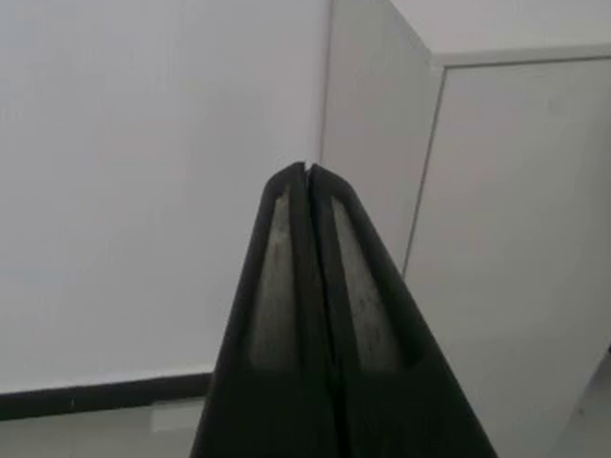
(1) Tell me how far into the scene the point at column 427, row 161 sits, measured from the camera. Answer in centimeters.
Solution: 48.2 cm.
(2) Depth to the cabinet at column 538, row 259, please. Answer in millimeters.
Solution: 599 mm.
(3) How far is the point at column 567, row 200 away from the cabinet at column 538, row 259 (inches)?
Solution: 2.9 in.
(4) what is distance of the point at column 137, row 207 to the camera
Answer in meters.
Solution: 0.873 m.
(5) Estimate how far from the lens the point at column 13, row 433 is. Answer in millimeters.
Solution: 1120 mm.
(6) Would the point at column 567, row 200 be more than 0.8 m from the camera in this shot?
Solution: No.
